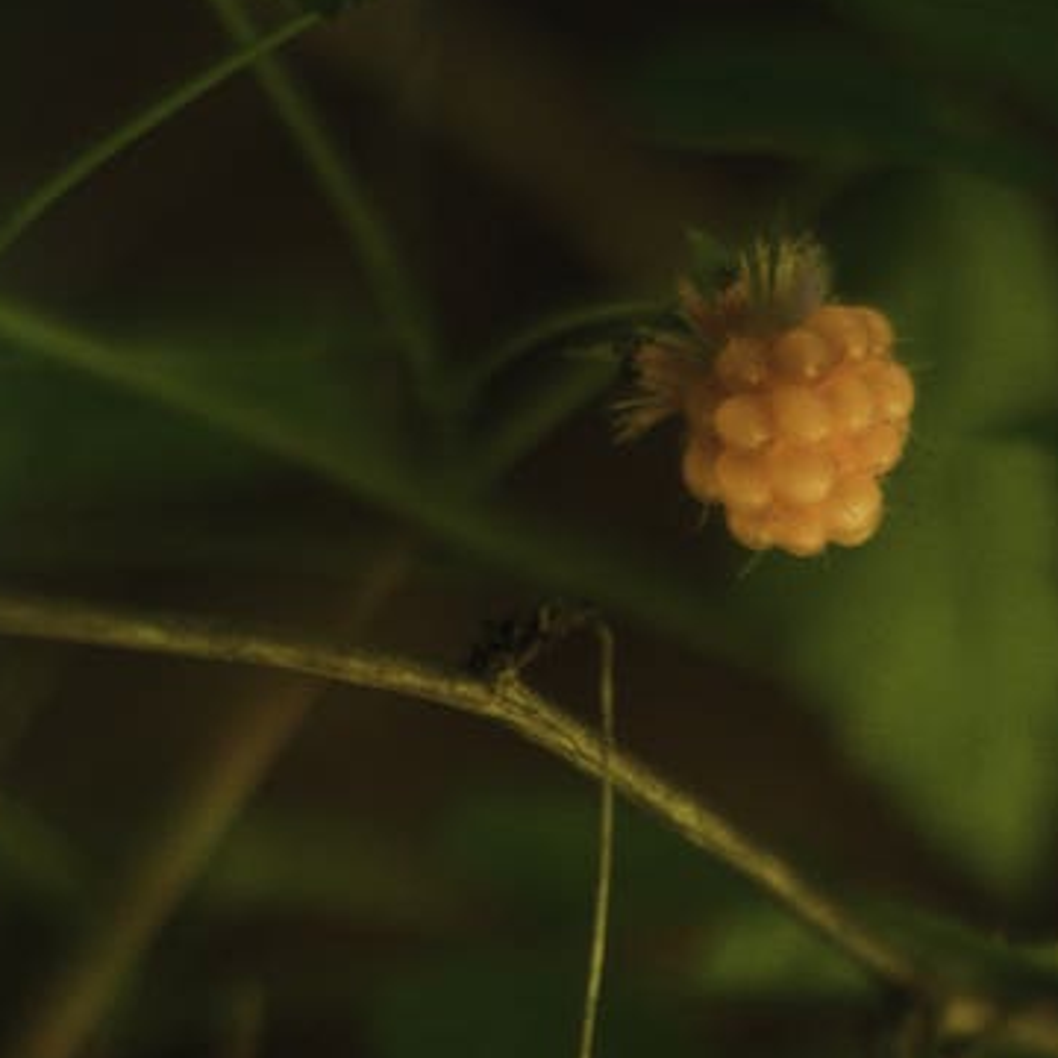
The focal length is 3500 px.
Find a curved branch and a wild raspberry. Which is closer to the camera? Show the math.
Curved branch: at (930, 977), depth ≈ 22.8 cm
Wild raspberry: at (777, 401), depth ≈ 20.3 cm
Compare the depths: 20.3 < 22.8
Closer to the camera: wild raspberry
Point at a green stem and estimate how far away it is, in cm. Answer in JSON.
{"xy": [286, 445], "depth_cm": 22.9}
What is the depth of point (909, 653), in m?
0.270
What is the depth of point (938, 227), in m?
0.284
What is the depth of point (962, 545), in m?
0.275
